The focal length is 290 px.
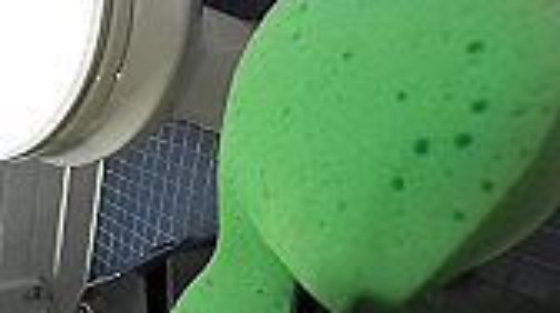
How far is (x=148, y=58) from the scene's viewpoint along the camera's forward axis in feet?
0.835

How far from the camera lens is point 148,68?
0.259m

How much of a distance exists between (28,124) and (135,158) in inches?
25.96

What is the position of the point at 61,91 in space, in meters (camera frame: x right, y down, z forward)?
(-0.174, -0.056, 0.239)

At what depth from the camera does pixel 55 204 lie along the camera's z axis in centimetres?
90.5

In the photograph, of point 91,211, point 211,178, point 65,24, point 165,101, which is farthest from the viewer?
point 91,211

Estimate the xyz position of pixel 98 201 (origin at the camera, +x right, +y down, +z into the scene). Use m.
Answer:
(-0.599, 0.146, 1.000)

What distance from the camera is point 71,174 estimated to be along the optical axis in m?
0.918

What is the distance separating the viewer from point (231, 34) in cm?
54.8

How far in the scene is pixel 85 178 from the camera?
0.952 m

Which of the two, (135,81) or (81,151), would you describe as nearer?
(135,81)

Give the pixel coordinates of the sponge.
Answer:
(375,141)

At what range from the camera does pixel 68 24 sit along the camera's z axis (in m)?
0.230

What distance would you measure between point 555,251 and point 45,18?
691 mm

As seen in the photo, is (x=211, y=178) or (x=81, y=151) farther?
(x=211, y=178)

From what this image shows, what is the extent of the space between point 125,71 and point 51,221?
2.976 feet

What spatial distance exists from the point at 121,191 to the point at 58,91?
2.534 ft

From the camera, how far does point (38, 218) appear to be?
0.877 metres
